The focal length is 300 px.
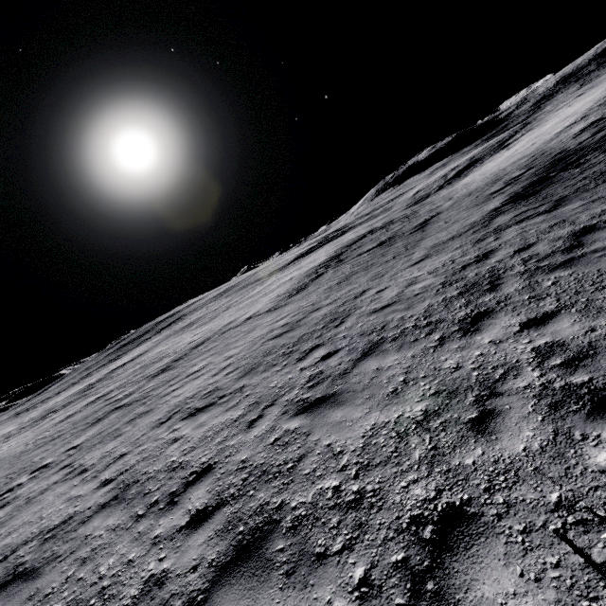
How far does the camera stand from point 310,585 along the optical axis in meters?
2.78

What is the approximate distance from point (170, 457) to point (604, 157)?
58.0ft

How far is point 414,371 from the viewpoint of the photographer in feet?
16.7

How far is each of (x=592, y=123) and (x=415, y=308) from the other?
740 inches

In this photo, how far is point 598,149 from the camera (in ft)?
42.3

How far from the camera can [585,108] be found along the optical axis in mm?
21641

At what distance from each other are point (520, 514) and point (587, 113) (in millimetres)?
27759

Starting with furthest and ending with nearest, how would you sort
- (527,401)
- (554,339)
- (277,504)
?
1. (554,339)
2. (277,504)
3. (527,401)

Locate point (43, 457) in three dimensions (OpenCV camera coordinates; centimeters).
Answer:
(-1030, 614, 1201)

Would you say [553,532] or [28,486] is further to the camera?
[28,486]

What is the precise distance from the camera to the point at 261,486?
168 inches

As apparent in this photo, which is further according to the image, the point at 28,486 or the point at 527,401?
the point at 28,486

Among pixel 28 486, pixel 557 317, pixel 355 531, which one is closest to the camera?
pixel 355 531

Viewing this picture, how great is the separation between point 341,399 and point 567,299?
4.08 m

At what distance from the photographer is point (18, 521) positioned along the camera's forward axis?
727 cm

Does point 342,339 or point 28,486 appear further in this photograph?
point 28,486

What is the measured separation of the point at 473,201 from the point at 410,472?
683 inches

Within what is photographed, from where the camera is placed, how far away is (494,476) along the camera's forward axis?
289 cm

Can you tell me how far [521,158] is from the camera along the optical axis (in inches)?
762

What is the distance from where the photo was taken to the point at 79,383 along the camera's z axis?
148 feet

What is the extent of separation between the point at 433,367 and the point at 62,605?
20.2 ft

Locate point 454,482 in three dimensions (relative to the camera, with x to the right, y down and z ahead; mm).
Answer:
(1514, 1787, 3018)

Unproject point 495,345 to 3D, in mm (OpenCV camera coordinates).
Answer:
(3016, 659, 4742)
